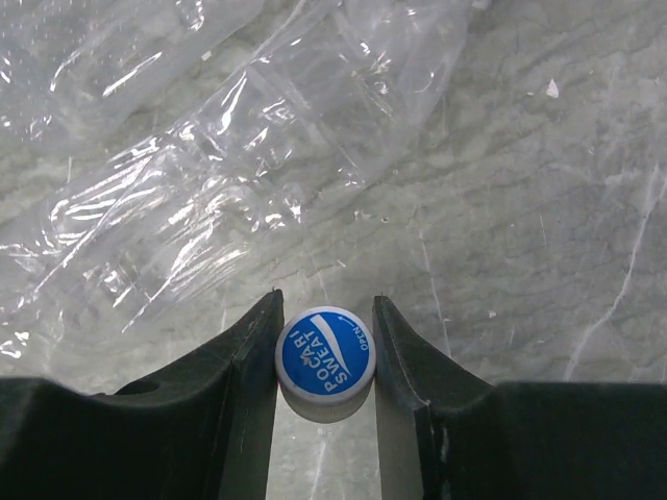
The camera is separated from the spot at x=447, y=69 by 0.16 meters.
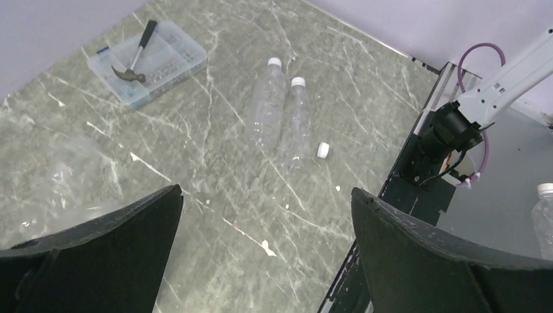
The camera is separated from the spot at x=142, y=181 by 0.53 meters.
